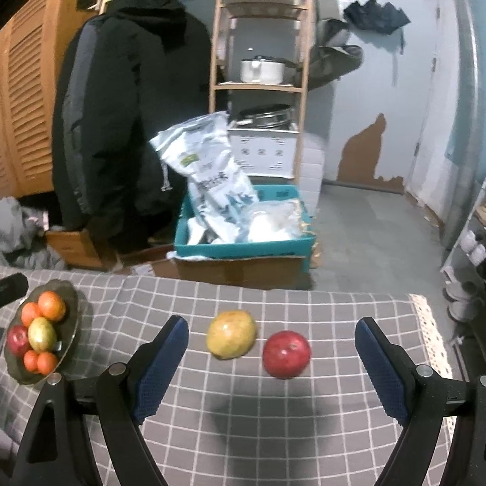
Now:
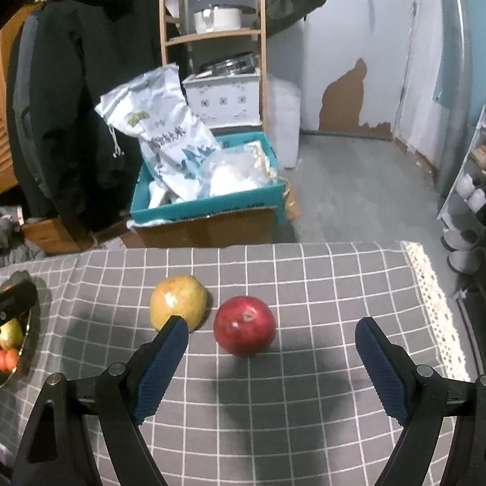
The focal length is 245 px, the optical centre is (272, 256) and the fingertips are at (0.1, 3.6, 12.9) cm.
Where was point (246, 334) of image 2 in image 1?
[292, 360]
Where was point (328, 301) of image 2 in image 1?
[350, 339]
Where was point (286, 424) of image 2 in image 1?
[314, 434]
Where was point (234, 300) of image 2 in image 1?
[282, 334]
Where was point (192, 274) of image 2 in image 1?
[241, 309]
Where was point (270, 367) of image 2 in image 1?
[303, 388]
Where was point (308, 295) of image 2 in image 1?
[335, 334]
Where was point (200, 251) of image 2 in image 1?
[247, 291]
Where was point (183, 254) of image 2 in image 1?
[232, 291]
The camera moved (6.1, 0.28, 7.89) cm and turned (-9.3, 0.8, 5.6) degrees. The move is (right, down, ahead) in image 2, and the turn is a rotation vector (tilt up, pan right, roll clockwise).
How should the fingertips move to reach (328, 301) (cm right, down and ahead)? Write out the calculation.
In image 1: (350, 339)
Lens distortion: too large to triangulate
Depth by eye: about 32.5 cm
Right of the camera: about 7.7 cm
Down from the camera: about 6.2 cm
From the fingertips = (right, down, depth) - fingertips = (7.7, 6.2, 32.5) - (0.1, 3.6, 12.9) = (7.6, 2.6, 19.6) cm
Between the fingers? no
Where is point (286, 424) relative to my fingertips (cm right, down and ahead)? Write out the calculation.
In image 1: (314, 434)
Lens distortion: too large to triangulate
Depth by eye: about 23.0 cm
Right of the camera: about 1.6 cm
Down from the camera: about 19.1 cm
From the fingertips = (right, down, depth) - fingertips = (1.6, 19.1, 23.0) - (0.1, 3.6, 12.9) = (1.5, 15.5, 10.1) cm
Between the fingers? no
